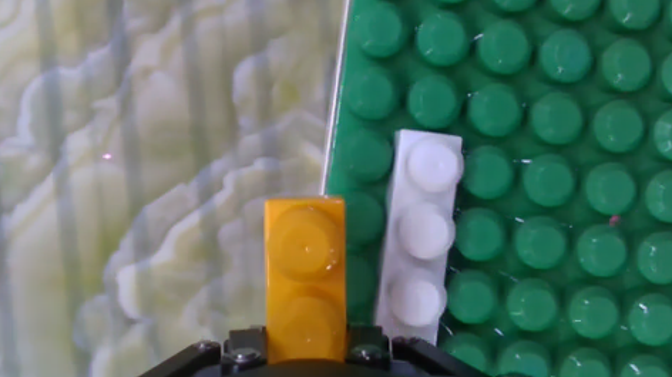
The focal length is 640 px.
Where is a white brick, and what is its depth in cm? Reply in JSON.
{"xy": [419, 236], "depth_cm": 30.0}
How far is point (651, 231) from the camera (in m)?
0.330
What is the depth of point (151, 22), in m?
0.371
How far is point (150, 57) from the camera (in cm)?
37.1
